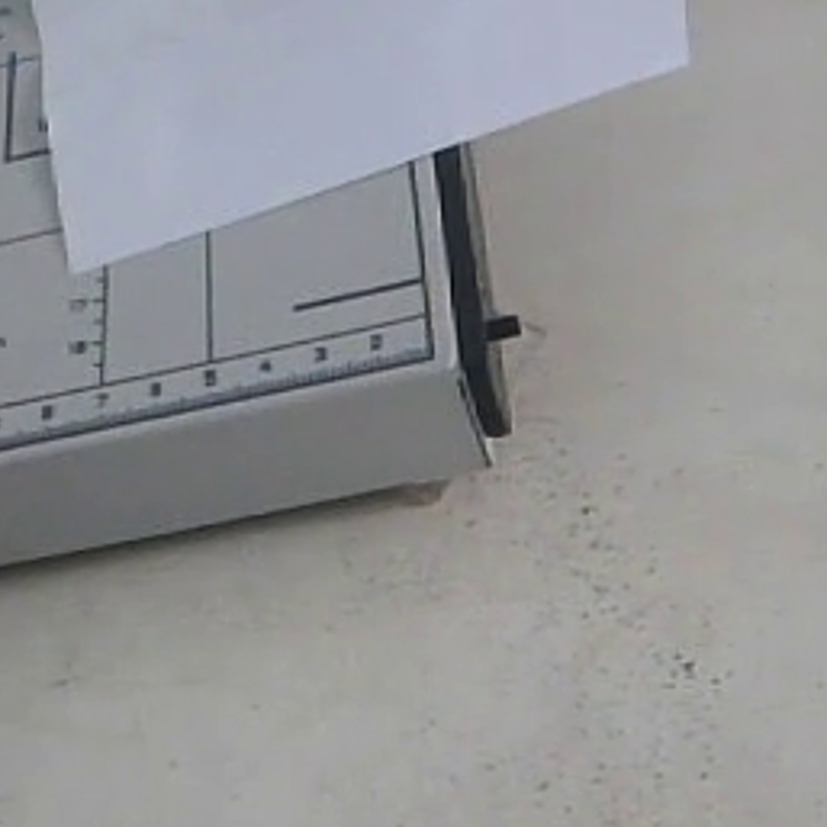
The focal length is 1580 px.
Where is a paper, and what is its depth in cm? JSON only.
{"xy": [210, 101], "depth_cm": 31.4}
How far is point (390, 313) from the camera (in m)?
0.279
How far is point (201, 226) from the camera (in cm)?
29.8
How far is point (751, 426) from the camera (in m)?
0.298
